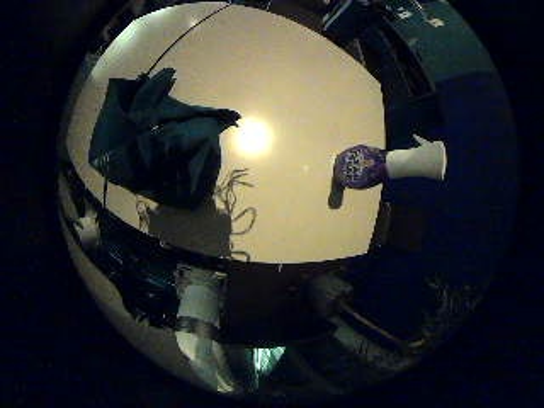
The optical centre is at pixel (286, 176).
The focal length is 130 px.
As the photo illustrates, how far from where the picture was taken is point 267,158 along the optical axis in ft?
0.86

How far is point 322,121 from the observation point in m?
0.33

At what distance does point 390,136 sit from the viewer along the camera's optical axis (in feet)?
3.56

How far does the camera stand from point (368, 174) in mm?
229

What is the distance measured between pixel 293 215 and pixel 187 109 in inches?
11.70

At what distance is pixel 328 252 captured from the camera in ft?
1.02

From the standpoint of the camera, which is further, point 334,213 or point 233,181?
point 334,213

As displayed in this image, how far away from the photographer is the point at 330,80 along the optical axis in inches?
14.04

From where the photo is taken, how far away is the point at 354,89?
40.4 cm

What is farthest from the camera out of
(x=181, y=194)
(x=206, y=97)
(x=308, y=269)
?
(x=308, y=269)

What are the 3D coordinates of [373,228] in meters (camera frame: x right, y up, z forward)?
(0.313, -0.213, 0.394)

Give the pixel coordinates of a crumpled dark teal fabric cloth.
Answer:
(162,140)

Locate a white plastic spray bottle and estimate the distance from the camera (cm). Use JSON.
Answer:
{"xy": [391, 164], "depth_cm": 18.4}

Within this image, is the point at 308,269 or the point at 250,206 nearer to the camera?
the point at 250,206

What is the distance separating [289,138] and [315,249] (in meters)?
0.28

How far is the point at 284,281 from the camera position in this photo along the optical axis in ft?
3.93

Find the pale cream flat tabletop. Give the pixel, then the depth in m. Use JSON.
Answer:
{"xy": [289, 84], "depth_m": 0.295}

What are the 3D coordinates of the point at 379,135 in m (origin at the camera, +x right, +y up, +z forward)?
(0.373, 0.149, 0.443)

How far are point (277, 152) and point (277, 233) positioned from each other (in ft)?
0.58

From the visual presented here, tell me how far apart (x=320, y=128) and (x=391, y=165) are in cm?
19.7
